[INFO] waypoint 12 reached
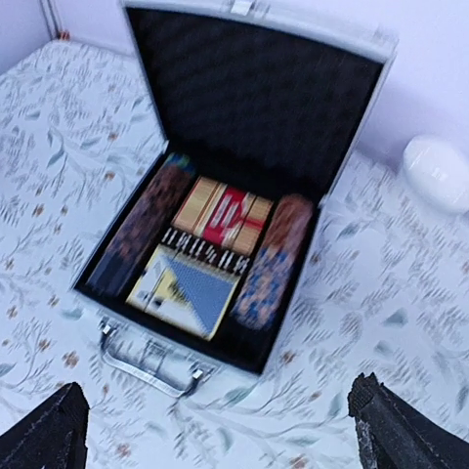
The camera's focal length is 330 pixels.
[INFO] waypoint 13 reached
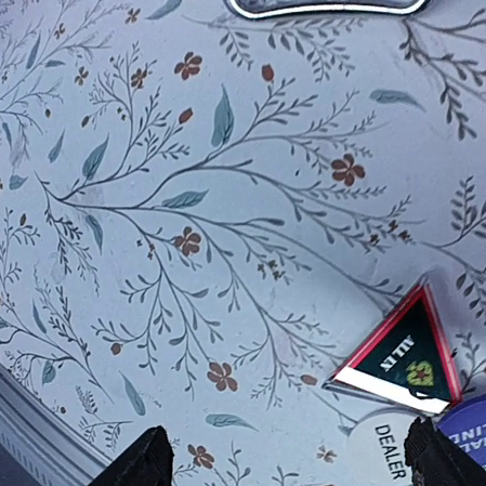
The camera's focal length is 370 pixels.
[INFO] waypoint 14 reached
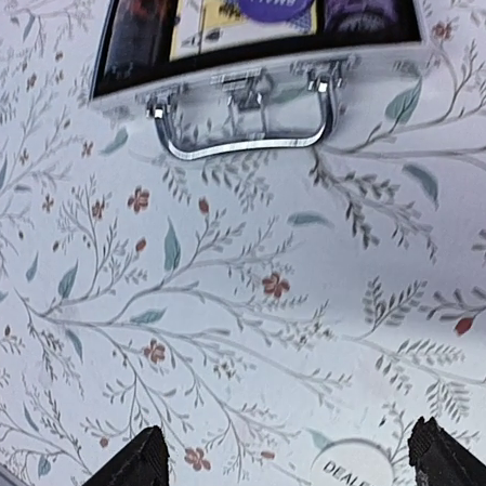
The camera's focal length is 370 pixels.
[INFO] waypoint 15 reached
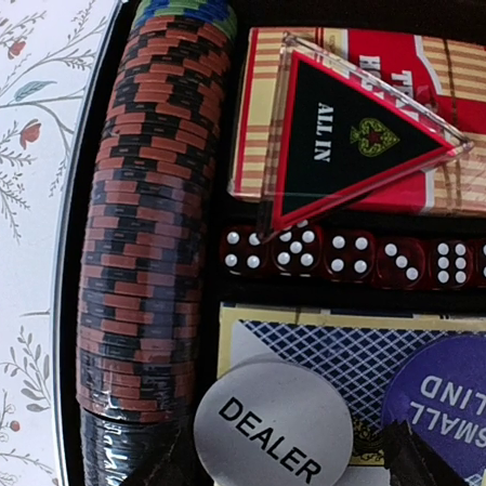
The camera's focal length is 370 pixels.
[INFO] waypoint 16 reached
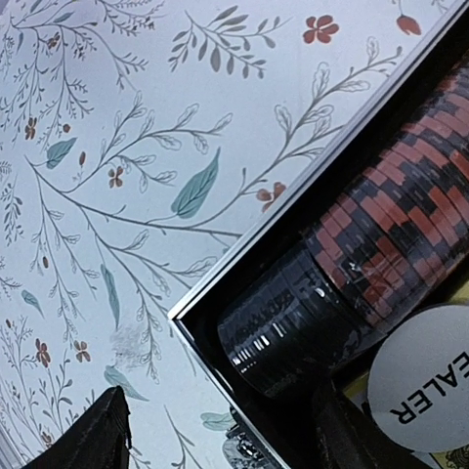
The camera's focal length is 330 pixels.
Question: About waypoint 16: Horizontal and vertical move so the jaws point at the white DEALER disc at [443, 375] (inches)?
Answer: right 2.4 in and up 0.8 in

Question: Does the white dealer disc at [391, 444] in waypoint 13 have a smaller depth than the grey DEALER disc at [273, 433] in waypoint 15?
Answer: no

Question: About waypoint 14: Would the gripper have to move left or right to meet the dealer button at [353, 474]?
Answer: right

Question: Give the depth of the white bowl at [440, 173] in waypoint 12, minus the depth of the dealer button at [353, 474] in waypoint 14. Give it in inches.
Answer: 7.6 in

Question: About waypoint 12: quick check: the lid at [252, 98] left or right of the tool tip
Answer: right

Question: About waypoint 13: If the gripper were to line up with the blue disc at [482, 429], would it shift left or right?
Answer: right

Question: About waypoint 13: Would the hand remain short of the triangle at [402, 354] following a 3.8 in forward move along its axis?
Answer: no

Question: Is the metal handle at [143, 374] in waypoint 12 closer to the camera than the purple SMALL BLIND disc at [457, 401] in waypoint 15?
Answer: no

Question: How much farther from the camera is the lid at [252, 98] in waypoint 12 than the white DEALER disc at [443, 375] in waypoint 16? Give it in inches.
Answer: 7.5 in

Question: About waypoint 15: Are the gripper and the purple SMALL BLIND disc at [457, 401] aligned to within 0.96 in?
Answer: no

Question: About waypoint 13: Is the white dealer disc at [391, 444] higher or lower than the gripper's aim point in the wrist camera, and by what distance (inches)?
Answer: down 2.5 in

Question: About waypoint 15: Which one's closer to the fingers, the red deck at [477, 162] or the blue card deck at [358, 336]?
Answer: the blue card deck

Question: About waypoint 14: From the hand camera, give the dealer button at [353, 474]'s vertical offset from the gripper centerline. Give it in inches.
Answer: down 4.0 in

